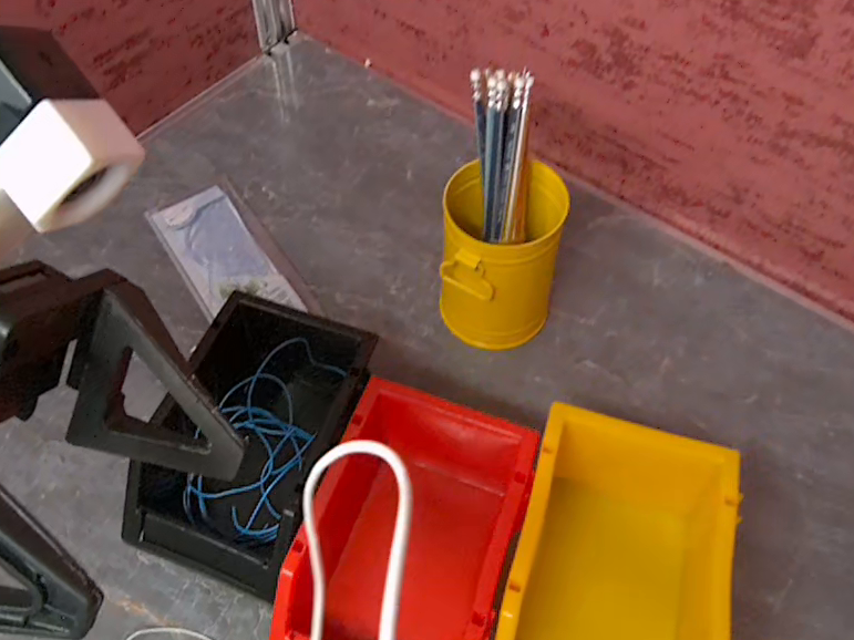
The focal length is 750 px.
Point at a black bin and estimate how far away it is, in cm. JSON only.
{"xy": [254, 331], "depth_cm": 57.7}
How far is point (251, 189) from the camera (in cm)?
74.7
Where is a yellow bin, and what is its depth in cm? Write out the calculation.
Location: (497, 281)
Edge pixels: (445, 252), (556, 257)
Span in pixels = sqrt((556 - 445)**2 + (257 - 252)**2) = 111 px
True span ~ 8.2 cm
Distance = focal length * true span / span in pixels = 750 * 8.2 / 111 = 55.4 cm
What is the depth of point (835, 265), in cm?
62.6
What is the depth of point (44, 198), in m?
0.208
